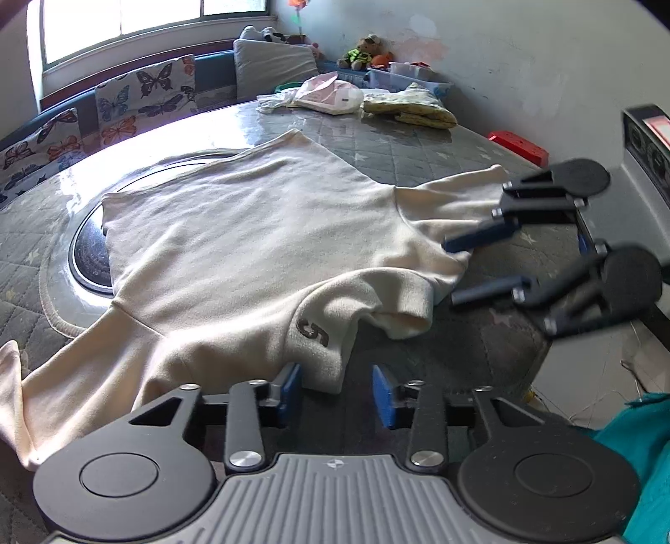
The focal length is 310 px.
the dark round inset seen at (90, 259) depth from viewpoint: 23.5 cm
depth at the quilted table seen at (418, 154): 41.7 cm
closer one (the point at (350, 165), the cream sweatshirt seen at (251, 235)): the cream sweatshirt seen at (251, 235)
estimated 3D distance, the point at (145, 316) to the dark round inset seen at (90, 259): 13.4 cm
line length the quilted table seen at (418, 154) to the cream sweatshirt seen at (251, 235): 29.4 cm
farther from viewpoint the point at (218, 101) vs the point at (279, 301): the point at (218, 101)
